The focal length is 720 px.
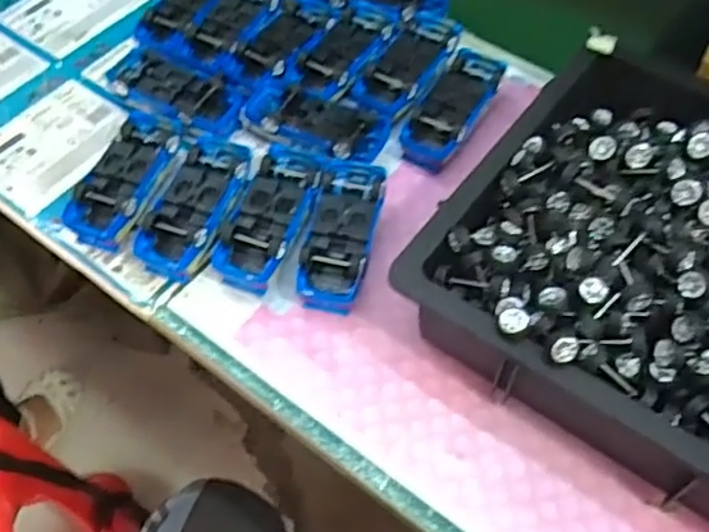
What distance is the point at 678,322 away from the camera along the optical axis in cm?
44.1

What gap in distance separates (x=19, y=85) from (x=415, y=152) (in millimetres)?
414

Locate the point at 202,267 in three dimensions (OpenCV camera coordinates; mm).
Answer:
(-126, 2, 601)

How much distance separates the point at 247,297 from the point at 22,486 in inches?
16.24

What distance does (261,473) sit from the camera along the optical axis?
124.8 cm

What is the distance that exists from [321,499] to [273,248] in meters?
0.716

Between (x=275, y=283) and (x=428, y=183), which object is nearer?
(x=275, y=283)

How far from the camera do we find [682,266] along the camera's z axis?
1.477ft

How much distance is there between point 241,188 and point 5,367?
93.6cm

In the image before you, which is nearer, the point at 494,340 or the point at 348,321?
the point at 494,340

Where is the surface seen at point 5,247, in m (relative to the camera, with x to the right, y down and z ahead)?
(-0.518, -0.028, 1.077)

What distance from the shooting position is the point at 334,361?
551 millimetres

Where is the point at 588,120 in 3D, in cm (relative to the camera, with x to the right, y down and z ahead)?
(20.0, -12.5, 62.2)

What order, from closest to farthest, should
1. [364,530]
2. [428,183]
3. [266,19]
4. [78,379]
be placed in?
[428,183] < [266,19] < [364,530] < [78,379]

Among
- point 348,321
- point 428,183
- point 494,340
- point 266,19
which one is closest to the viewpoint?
point 494,340

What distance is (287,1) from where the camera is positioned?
30.48 inches

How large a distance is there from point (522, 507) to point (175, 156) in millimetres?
410

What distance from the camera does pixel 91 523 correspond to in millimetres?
1010

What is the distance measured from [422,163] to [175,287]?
0.247 m

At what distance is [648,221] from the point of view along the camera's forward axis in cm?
47.0

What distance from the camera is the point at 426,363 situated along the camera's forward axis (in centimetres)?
55.2

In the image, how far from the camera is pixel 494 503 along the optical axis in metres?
0.496

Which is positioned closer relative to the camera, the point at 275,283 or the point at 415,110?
the point at 275,283
